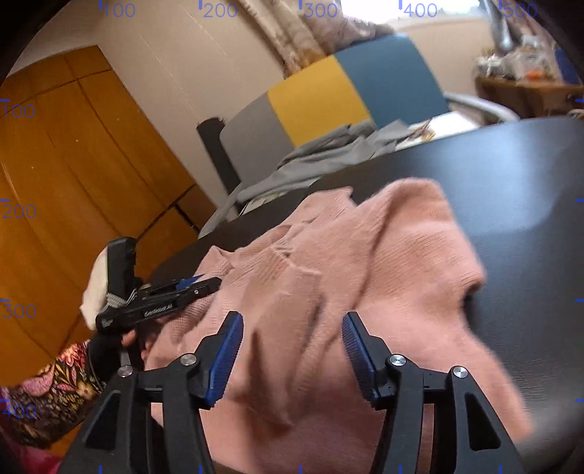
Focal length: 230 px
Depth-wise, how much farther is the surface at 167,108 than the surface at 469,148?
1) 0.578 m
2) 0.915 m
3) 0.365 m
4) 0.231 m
2)
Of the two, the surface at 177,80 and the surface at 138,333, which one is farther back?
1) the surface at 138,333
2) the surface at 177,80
2)
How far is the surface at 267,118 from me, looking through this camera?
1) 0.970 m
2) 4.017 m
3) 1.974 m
1)
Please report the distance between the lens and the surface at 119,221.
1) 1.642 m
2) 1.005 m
2)
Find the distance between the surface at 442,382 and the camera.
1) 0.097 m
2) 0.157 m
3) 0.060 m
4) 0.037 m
3)
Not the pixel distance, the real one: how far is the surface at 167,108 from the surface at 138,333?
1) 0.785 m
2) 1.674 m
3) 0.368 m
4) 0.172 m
2)
